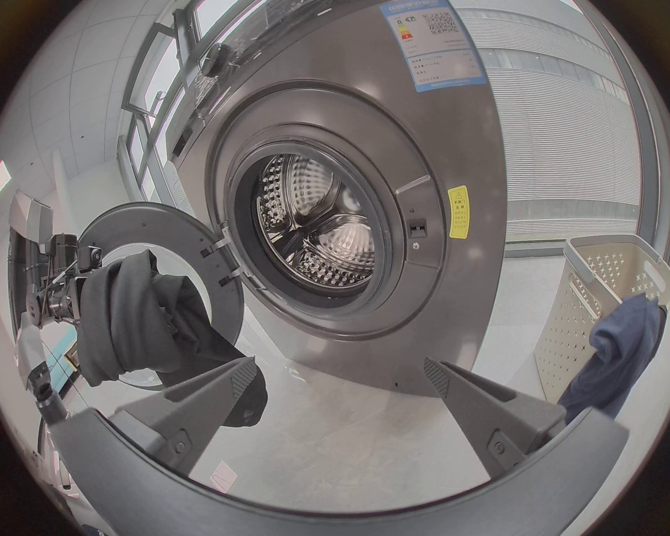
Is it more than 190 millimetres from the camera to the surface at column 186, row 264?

yes

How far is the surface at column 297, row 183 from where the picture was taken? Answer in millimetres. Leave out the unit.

572

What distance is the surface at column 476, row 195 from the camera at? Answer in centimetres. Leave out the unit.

14.2

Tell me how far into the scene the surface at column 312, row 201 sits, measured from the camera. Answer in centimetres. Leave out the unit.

57.4

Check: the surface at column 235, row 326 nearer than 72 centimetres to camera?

yes

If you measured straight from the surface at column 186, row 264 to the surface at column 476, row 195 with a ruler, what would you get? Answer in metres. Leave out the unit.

0.491

